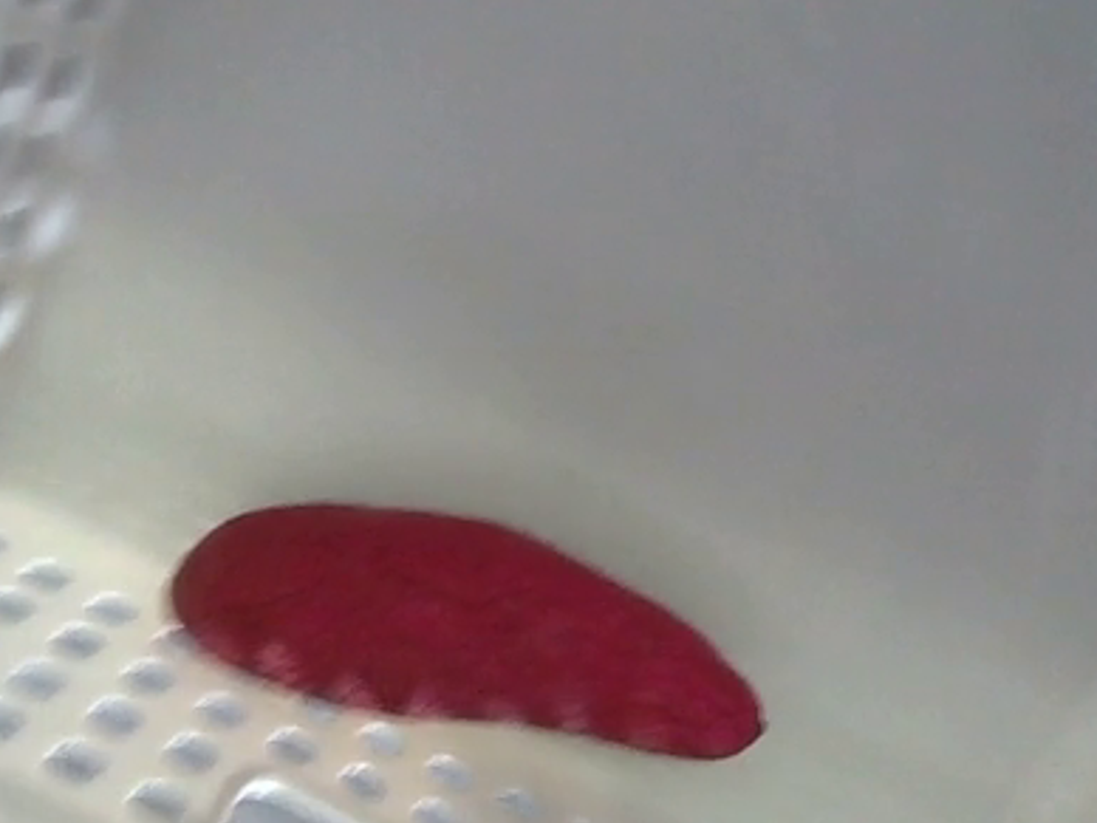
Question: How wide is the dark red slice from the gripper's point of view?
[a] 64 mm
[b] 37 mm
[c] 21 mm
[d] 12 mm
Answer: b

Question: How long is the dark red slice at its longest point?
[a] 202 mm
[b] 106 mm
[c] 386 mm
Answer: b

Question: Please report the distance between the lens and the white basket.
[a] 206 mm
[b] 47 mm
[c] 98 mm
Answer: a

